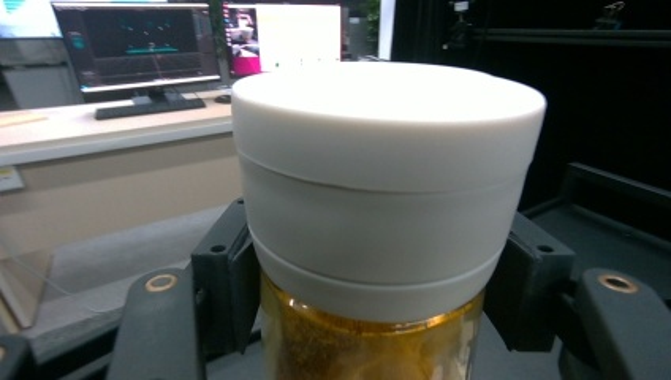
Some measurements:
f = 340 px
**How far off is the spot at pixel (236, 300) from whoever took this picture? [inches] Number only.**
2.9

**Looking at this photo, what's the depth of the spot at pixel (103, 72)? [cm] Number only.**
148.6

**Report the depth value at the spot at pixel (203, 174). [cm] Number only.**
147.8

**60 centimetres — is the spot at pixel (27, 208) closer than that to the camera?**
No

